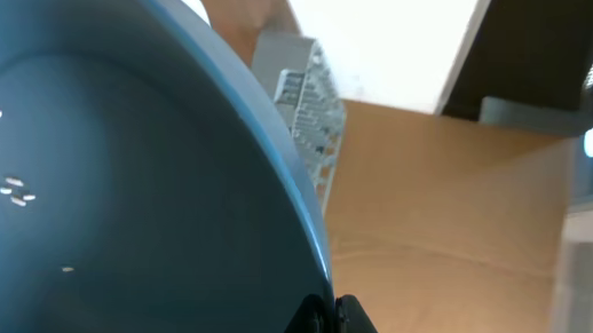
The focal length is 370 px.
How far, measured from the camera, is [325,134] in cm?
95.9

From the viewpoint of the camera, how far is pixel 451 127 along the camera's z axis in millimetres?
1138

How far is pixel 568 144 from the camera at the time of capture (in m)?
1.061

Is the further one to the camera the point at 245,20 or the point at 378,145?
the point at 378,145

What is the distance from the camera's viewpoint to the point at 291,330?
7.4 cm

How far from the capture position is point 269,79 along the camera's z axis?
652 mm

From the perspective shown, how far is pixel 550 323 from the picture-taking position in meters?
0.986

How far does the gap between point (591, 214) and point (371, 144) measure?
6.289 feet

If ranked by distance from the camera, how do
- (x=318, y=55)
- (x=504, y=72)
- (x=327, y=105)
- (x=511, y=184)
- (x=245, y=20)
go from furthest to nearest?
1. (x=511, y=184)
2. (x=504, y=72)
3. (x=327, y=105)
4. (x=318, y=55)
5. (x=245, y=20)

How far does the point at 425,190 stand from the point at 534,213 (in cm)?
32.4

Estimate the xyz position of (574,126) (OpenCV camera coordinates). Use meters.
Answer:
(0.882, -0.129, 1.113)

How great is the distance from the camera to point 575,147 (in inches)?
41.58

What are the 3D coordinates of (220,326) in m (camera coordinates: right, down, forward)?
(-0.030, 0.064, 0.149)

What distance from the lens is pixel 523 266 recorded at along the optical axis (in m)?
1.026

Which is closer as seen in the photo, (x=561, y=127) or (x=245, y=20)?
(x=245, y=20)

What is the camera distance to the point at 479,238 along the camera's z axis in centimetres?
106.2

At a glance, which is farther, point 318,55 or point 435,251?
point 435,251

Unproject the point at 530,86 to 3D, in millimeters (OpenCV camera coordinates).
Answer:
(693, -238, 1054)

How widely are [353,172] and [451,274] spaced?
0.427 metres

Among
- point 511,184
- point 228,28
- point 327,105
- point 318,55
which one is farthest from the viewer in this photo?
point 511,184

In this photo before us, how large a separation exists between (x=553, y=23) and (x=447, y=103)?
1.169 feet

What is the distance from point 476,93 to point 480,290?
594 mm

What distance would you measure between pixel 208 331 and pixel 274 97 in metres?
0.525
